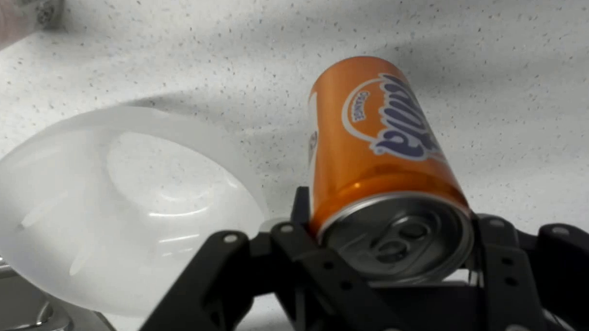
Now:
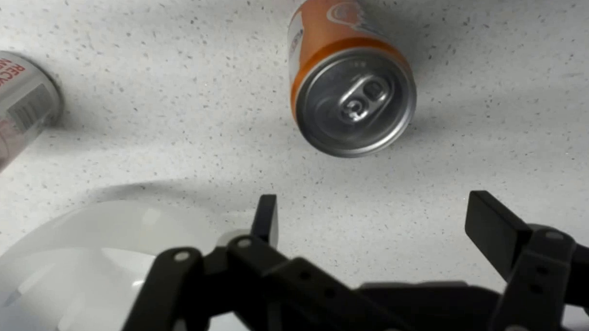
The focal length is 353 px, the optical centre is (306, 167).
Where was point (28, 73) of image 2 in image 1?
out of view
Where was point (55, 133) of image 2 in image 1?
[57, 38]
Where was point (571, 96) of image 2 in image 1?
out of view
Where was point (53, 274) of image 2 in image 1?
[67, 205]
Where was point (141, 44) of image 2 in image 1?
out of view
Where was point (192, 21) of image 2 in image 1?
out of view
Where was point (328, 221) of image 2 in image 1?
hidden
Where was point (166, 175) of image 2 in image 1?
[176, 85]
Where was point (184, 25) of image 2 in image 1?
out of view
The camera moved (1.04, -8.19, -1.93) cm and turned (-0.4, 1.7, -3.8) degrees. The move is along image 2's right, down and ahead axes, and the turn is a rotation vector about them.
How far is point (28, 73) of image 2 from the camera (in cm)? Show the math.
Match in image 1: out of view, so can't triangulate
Depth by eye ≈ 22.6 cm
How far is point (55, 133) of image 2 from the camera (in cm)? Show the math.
Match in image 1: (57, 38)
Lens distortion: small
Without the rotation = (57, 38) rotated by (0.4, -1.7, 3.8) degrees = (50, 15)
Parallax in y = 15 - 133 = -118 px
Pixels from centre = 15 - 167 = -152 px
Depth = (focal length · move down - pixels from centre · move ahead) / parallax = (353 · (-8.19) - (-152) · (-1.93)) / (-118) = (-2891.07 - 293.36) / (-118) = -3184.43 / (-118) = 27.0 cm
